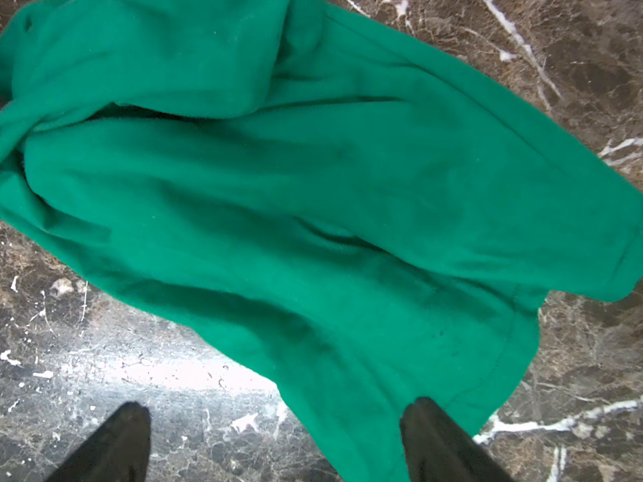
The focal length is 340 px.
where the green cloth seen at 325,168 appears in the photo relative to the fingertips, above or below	above
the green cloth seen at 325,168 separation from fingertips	158 millimetres
